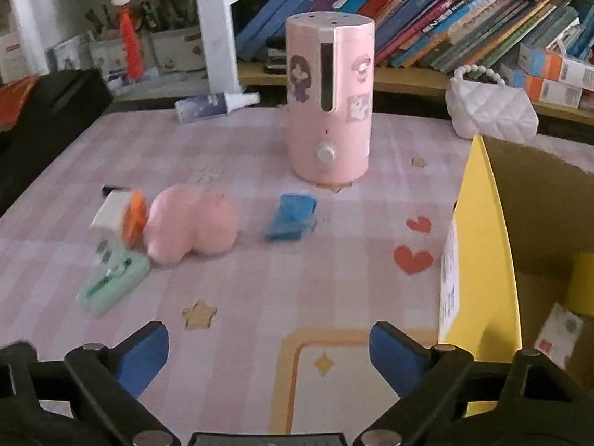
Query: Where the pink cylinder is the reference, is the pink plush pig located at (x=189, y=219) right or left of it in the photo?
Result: Left
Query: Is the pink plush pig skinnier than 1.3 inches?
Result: No
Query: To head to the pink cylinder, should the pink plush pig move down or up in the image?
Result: Up
